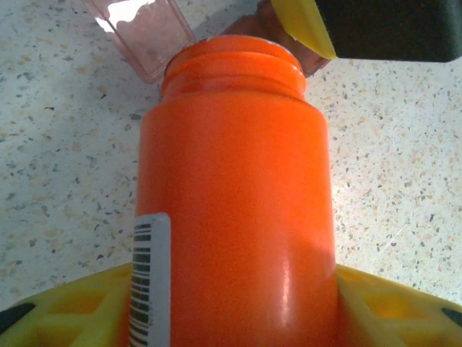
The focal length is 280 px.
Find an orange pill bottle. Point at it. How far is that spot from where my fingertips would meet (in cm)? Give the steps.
Where the fingertips would meet: pixel (234, 276), depth ≈ 9.3 cm
Orange pill bottle: pixel (238, 181), depth ≈ 6.1 cm
Ahead = object depth − fingertip depth = 6.1 − 9.3 = -3.2 cm
Right of the fingertips ≈ 0.0 cm
Down from the fingertips ≈ -3.3 cm
Distance = √(ahead² + right² + down²) = √((-3.2)² + 0.0² + (-3.3)²) = 4.6 cm
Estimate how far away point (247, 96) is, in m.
0.06
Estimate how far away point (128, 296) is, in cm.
7.0
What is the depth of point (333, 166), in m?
0.16
